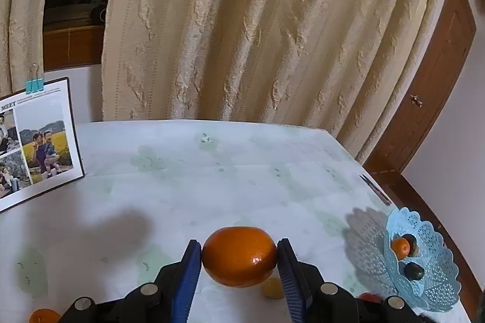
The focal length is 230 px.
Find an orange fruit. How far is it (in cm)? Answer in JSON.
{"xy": [238, 256], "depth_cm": 10.6}
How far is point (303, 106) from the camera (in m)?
0.816
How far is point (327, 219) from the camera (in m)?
0.352
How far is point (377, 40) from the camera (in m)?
0.611
